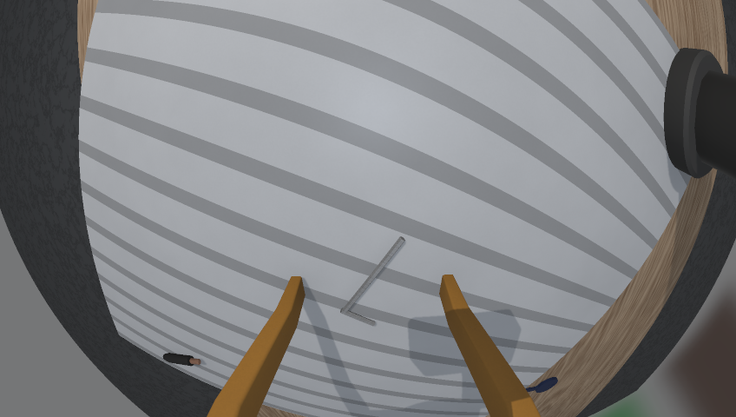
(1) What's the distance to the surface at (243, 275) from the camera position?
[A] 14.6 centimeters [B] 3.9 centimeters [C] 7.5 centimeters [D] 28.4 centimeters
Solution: A
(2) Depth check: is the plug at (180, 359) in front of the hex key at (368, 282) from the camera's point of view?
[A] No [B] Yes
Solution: A
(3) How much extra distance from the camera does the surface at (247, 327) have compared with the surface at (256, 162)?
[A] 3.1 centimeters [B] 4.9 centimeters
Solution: B
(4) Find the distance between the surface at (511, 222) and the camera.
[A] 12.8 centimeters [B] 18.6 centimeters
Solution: A
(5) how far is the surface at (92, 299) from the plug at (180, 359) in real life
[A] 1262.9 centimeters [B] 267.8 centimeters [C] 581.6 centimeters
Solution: B
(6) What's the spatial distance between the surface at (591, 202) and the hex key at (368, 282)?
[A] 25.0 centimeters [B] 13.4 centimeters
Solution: B
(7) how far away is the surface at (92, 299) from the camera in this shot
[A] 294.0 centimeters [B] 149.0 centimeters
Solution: B
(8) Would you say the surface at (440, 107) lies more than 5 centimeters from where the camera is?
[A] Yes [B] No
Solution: A
